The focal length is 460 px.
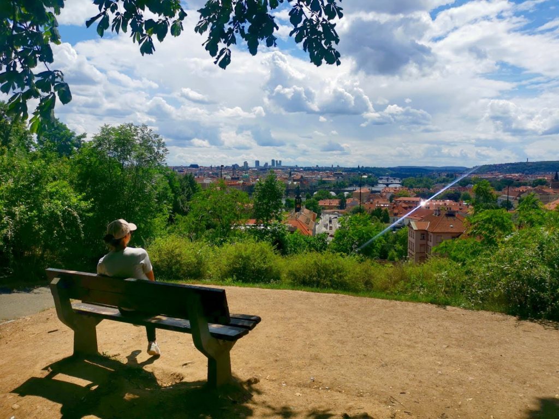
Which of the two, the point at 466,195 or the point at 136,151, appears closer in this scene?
the point at 136,151

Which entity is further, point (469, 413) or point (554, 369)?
point (554, 369)

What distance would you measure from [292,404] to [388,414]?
29.2 inches

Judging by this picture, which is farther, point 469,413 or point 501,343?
point 501,343

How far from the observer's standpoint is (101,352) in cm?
472

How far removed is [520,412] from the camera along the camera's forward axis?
12.0 ft

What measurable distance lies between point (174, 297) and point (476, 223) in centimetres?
1392

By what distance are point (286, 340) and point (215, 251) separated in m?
7.43

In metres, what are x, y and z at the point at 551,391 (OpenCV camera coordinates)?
(2.40, 1.61, 4.10)

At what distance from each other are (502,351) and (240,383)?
315 cm

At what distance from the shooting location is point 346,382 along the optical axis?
4.19m

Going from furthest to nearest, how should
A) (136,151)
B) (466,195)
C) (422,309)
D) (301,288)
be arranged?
(466,195) > (136,151) > (301,288) > (422,309)

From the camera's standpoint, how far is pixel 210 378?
146 inches

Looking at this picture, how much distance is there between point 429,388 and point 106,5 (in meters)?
4.34

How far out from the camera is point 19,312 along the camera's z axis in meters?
7.12

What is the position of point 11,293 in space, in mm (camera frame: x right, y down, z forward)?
(-4881, 1528, 8469)

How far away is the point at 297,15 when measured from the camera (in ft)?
14.5

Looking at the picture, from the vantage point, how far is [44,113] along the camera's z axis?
3.48 meters

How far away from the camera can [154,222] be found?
43.6 ft

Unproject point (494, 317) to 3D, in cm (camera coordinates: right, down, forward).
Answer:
(320, 160, 689)

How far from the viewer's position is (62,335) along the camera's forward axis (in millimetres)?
5480

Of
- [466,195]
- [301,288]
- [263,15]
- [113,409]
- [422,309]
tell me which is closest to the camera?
[113,409]

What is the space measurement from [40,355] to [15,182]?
594 centimetres
